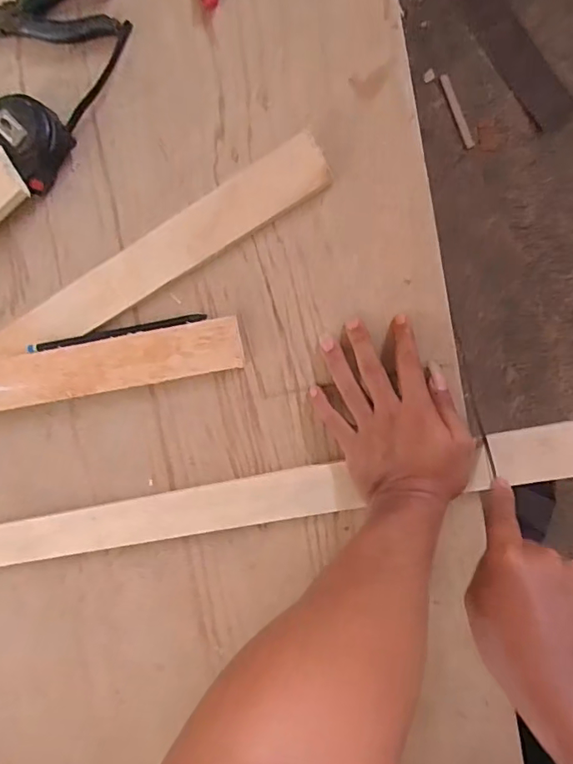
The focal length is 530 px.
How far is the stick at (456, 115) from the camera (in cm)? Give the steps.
Edge pixels: (442, 74), (471, 149)
True size across the line of sight ≈ 17.8 cm
Size in the image = √((471 - 442)² + (149 - 74)²) = 80 px
Distance from the camera = focal length × true size / size in the image = 530 × 17.8 / 80 = 117.9 cm
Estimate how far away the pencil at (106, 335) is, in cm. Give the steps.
Edge pixels: (26, 349), (206, 315)
True size across the line of sight ≈ 16.9 cm
Size in the image = √((206 - 26)² + (349 - 315)²) = 183 px
Distance from the camera = focal length × true size / size in the image = 530 × 16.9 / 183 = 48.9 cm
